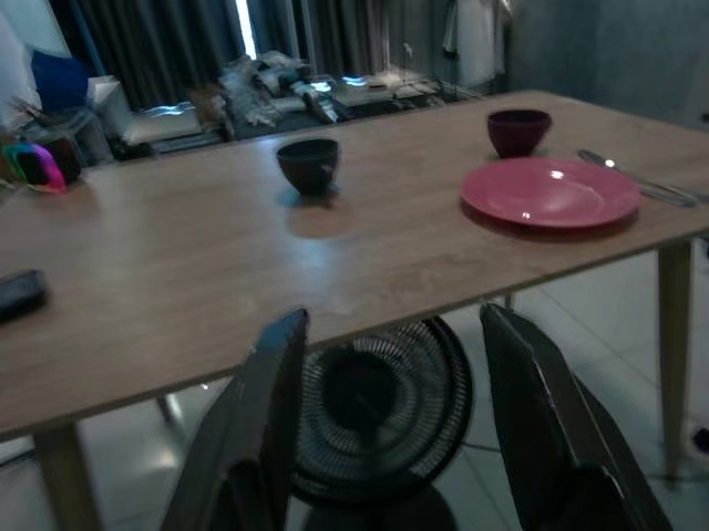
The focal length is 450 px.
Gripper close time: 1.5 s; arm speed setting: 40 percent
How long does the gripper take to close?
The gripper takes 1.5 s to close.
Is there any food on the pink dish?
No, the pink dish is empty.
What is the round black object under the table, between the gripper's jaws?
A fan
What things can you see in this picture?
I can see a wooden table with two dark bowls, a pink plate and cutlery on it, a black fan beneath it, dark curtains behind, and the gripper's two jaws.
Which has the larger depth value, the bowl at (308,164) or the point at (403,248)?
the bowl at (308,164)
